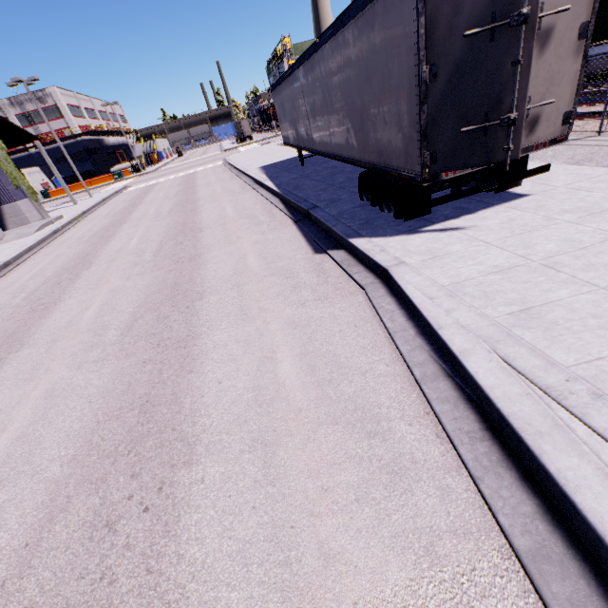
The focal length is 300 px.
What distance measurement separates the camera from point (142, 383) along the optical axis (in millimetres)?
4230

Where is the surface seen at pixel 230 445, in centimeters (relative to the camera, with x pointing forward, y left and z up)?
(306, 74, -142)

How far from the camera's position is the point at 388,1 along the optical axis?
445cm

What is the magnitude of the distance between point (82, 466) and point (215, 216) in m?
10.1

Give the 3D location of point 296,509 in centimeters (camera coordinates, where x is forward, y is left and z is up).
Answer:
(242, 6, -164)

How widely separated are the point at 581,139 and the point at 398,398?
10.5 meters

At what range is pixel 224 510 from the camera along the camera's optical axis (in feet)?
8.34

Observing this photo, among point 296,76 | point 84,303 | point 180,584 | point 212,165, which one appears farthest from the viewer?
point 212,165

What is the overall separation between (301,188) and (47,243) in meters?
13.7

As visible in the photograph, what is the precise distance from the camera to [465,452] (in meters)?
2.42

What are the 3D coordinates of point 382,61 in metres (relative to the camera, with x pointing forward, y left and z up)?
(5.08, -1.31, 4.06)

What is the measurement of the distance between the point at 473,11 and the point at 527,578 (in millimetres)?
5716

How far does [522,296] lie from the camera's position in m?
3.49

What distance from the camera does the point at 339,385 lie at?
3.38m

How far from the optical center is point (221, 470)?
285 cm

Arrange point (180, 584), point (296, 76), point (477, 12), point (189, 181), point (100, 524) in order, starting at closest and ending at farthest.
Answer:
point (180, 584) < point (100, 524) < point (477, 12) < point (296, 76) < point (189, 181)

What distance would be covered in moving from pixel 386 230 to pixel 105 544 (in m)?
5.93

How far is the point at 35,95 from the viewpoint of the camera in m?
49.7

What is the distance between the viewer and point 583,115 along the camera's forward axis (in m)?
9.66

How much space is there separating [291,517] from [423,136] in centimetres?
518

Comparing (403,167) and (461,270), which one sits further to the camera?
(403,167)

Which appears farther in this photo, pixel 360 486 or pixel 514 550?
pixel 360 486

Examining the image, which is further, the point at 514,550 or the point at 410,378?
the point at 410,378
